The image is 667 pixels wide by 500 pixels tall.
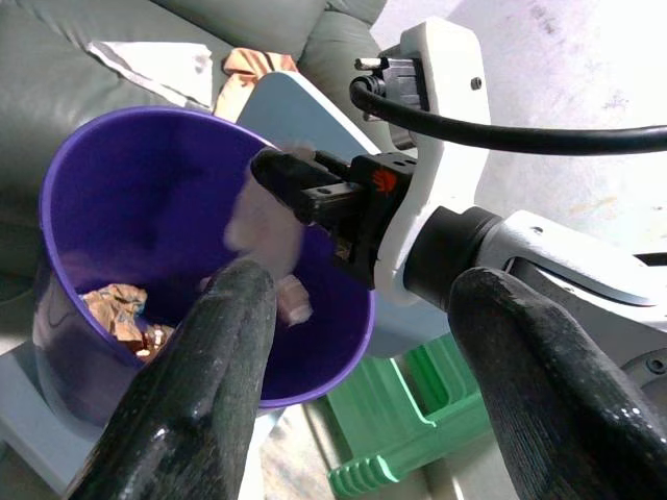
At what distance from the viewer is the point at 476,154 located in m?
0.168

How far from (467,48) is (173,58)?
701 millimetres

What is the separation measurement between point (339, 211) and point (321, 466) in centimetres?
90.2

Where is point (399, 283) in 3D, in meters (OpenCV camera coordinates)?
(0.025, 0.015, 0.174)

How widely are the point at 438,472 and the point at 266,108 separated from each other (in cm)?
98.8

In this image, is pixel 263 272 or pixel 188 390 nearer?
pixel 188 390

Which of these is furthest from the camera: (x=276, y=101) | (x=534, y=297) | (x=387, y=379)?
(x=387, y=379)

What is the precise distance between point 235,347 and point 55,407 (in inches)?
19.23

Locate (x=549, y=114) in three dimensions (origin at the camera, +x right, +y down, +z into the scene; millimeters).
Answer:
(543, -344, 1080)

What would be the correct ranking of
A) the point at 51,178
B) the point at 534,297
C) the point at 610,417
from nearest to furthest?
the point at 610,417
the point at 534,297
the point at 51,178

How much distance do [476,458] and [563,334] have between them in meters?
1.130

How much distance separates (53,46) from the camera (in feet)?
1.824

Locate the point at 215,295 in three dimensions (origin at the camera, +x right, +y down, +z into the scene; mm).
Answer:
(-23, 9, 80)

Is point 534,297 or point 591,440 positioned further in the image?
point 534,297

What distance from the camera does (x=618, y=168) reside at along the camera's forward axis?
3.096 feet

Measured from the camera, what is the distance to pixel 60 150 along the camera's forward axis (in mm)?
294

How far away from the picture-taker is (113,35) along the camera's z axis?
0.660 meters

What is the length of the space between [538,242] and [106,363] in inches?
10.07

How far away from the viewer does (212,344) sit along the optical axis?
65 mm

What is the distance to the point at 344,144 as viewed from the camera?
47.8 centimetres

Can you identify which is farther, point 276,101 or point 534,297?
point 276,101

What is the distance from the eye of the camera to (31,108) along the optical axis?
484mm

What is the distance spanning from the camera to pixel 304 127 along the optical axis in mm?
487
